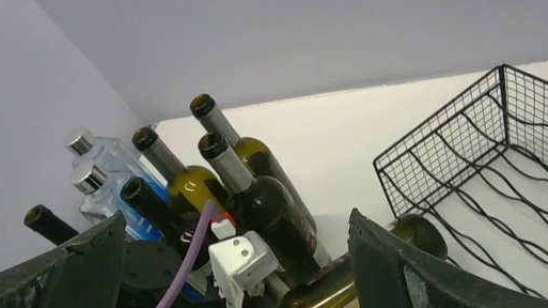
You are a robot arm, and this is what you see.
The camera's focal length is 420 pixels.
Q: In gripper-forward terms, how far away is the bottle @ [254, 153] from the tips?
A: 0.270 m in the pointing direction.
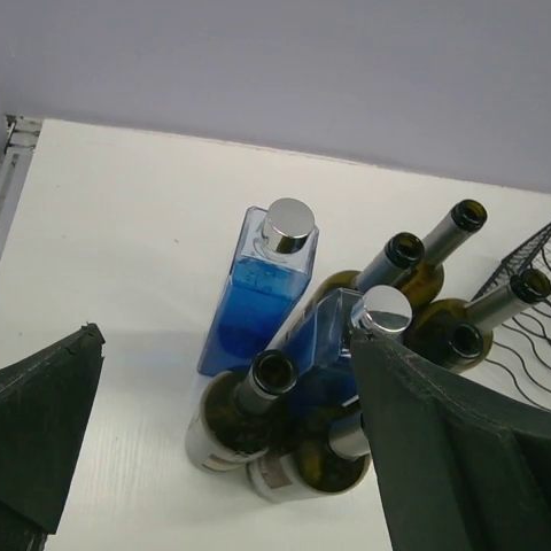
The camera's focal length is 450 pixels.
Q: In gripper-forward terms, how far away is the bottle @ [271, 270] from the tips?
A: 0.140 m in the pointing direction.
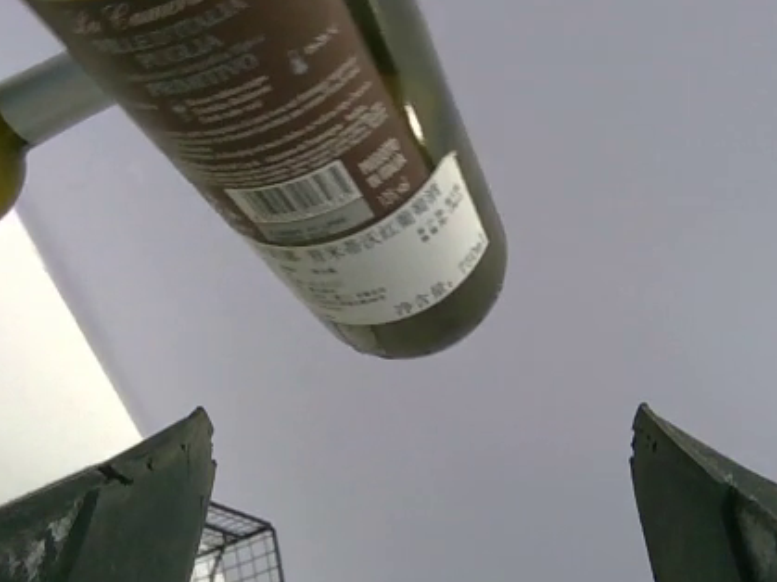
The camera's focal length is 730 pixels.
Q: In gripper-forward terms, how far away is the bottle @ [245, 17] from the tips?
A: 0.052 m in the pointing direction.
